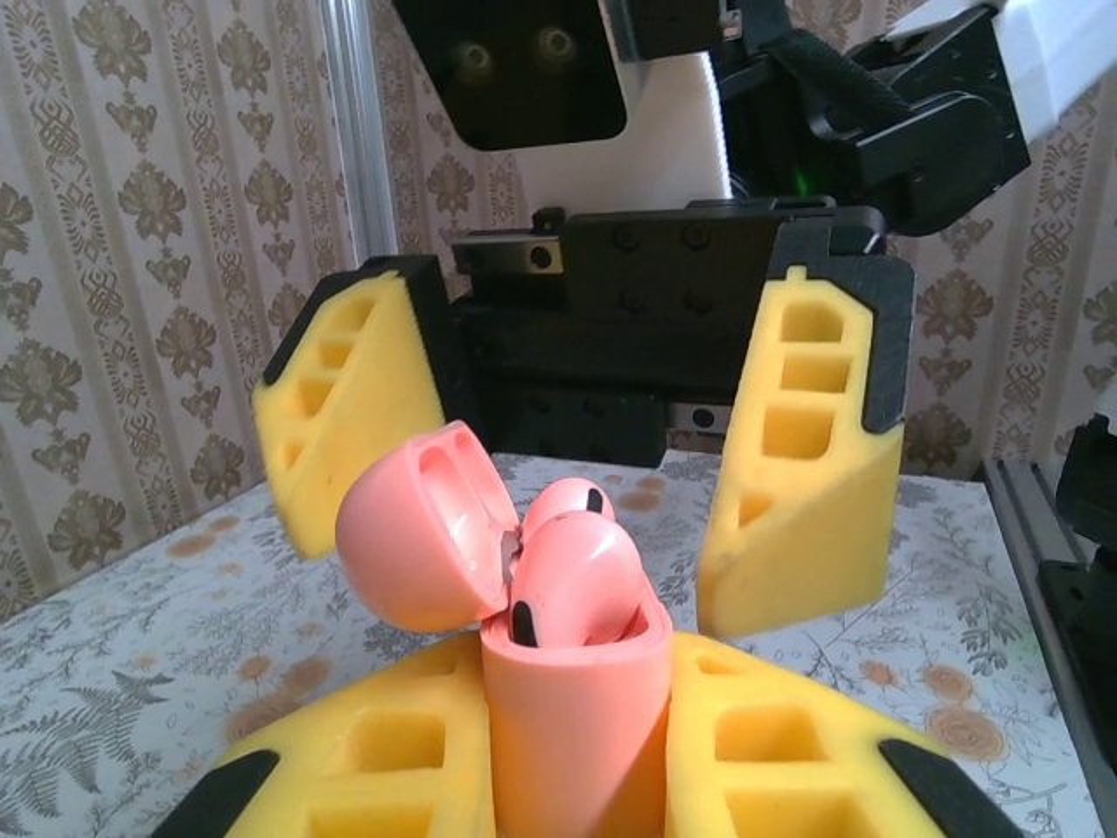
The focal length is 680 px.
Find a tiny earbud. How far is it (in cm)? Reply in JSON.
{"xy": [580, 583], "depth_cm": 7.3}
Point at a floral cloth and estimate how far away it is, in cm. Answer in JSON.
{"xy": [184, 646], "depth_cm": 47.4}
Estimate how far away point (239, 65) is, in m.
0.702
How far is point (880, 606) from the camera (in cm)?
47.7
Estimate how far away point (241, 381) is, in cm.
74.5
